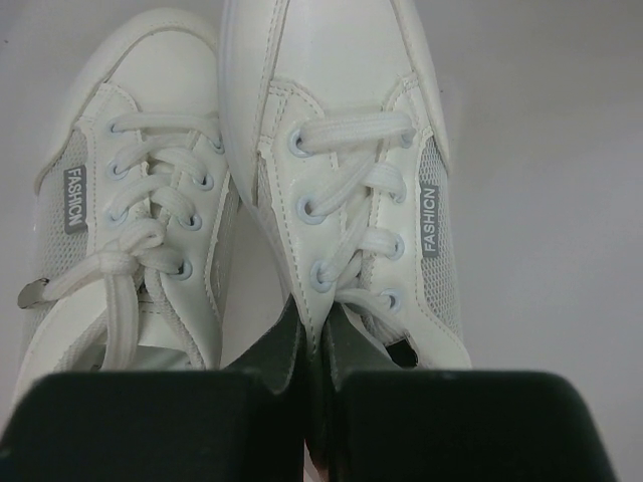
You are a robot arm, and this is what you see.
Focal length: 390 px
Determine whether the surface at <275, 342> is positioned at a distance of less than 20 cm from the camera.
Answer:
yes
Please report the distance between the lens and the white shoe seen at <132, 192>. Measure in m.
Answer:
0.136 m
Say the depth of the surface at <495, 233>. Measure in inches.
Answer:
8.5 in
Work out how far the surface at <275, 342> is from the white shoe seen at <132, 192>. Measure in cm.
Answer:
8.0 cm
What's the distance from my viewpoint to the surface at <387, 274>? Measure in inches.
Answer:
4.8 in
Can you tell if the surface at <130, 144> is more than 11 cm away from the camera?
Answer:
yes
